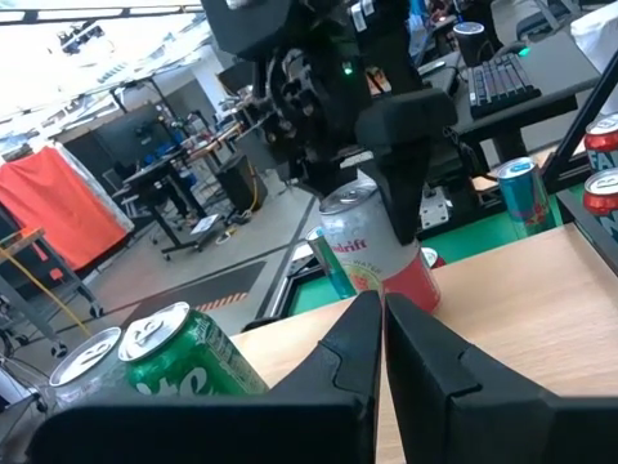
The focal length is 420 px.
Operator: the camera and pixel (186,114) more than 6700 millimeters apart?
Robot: No
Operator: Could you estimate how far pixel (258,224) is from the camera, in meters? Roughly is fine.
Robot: 4.28 meters
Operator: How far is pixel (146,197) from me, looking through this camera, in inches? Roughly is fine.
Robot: 172 inches
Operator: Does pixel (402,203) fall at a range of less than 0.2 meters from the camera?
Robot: No
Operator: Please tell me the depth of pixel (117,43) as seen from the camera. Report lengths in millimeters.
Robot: 5090 millimeters
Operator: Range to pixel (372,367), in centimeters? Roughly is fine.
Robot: 6 centimeters
